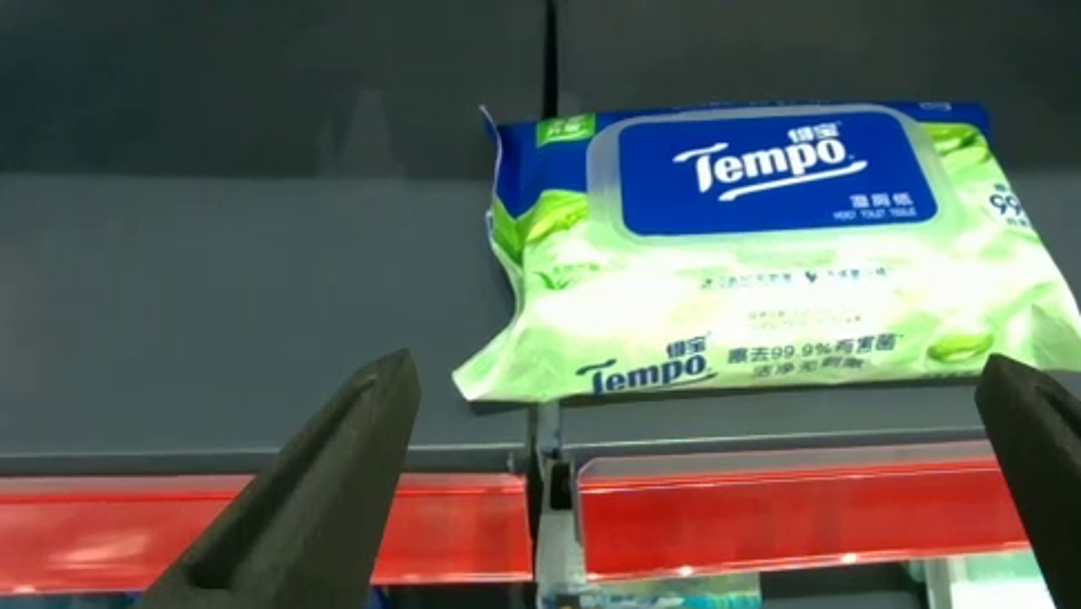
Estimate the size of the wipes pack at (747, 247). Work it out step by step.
Physical span ≈ 16.6 cm
Endpoints: (500, 260), (1032, 233)
Span in pixels = √((1032 - 500)² + (260 - 233)²) = 533 px
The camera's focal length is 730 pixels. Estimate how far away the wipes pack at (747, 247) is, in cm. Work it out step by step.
Distance from the camera = focal length · physical span / span in pixels = 730 · 16.6 / 533 = 22.7 cm
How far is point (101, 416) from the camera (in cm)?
23.6
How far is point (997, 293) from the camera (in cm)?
21.7
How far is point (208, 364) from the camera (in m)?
0.25
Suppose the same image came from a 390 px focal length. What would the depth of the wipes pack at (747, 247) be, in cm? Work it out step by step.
Distance from the camera = focal length · physical span / span in pixels = 390 · 16.6 / 533 = 12.1 cm
